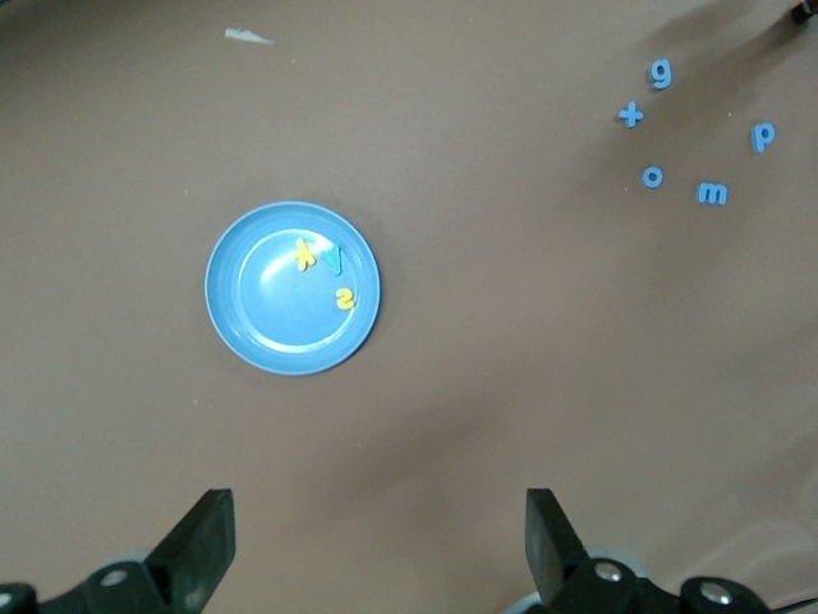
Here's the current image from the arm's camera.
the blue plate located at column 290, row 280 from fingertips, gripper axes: left 13 centimeters, up 6 centimeters, forward 42 centimeters
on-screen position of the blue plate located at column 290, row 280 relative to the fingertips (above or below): above
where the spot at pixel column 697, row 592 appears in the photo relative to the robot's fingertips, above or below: below
